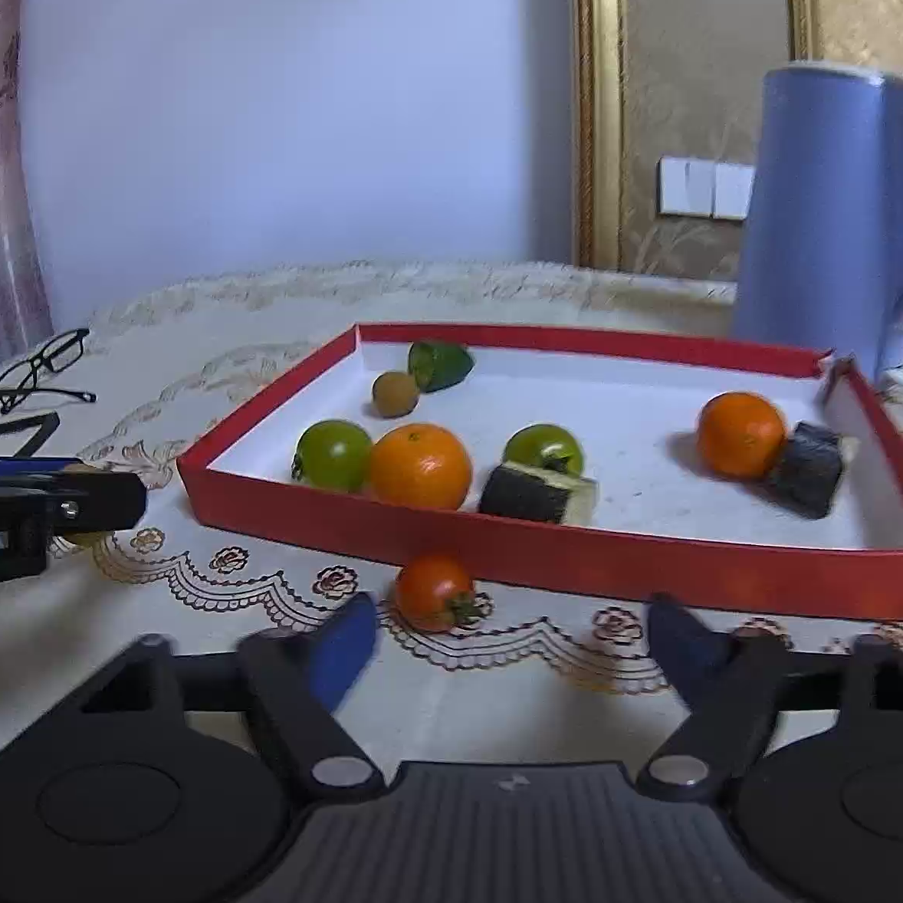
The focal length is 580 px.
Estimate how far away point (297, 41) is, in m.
0.69
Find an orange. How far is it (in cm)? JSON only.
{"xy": [418, 464], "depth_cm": 20.2}
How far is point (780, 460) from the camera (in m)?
0.22
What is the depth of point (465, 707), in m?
0.15
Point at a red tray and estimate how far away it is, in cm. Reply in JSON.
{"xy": [716, 544], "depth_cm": 16.1}
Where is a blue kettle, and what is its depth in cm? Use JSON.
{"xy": [831, 257], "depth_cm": 29.6}
